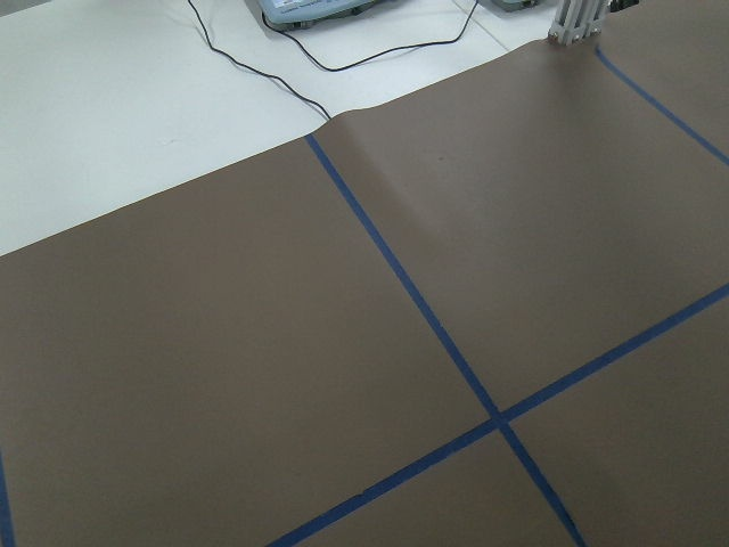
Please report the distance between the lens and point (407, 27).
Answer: Around 91.8 centimeters
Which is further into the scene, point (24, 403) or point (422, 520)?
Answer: Point (24, 403)
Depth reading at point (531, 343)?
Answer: Around 49.1 centimeters
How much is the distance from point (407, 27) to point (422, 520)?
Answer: Around 80.0 centimeters
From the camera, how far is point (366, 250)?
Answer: Around 55.3 centimeters
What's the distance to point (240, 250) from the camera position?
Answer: Around 55.9 centimeters
